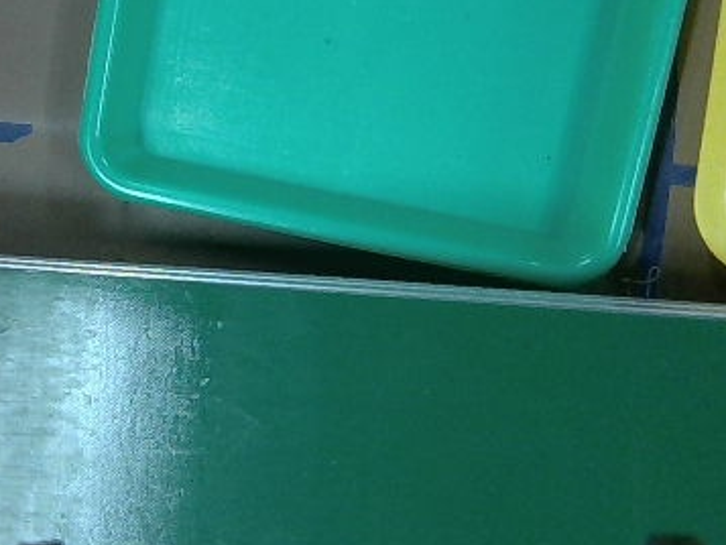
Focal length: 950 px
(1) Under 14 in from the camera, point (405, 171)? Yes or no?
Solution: no
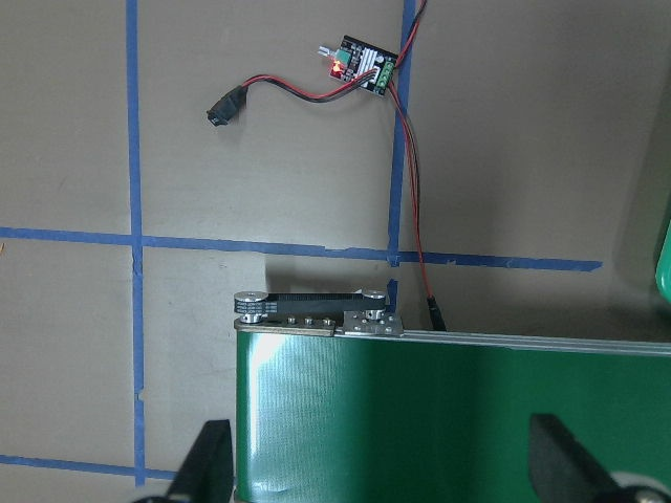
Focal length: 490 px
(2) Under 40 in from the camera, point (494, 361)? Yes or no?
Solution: yes
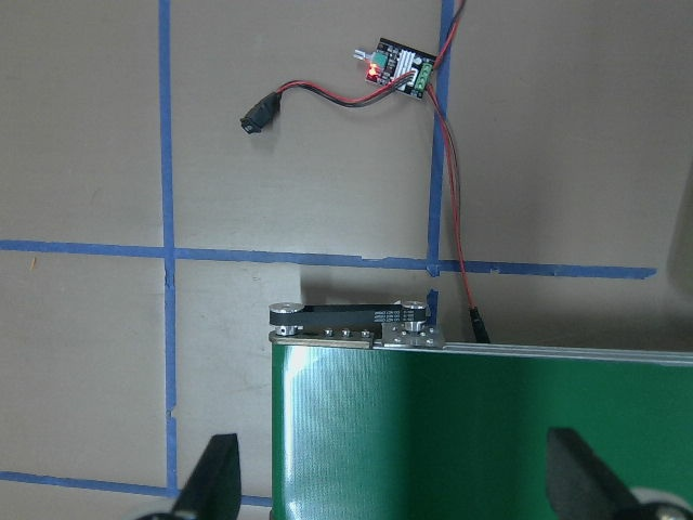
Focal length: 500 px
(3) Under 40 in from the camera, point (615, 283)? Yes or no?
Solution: yes
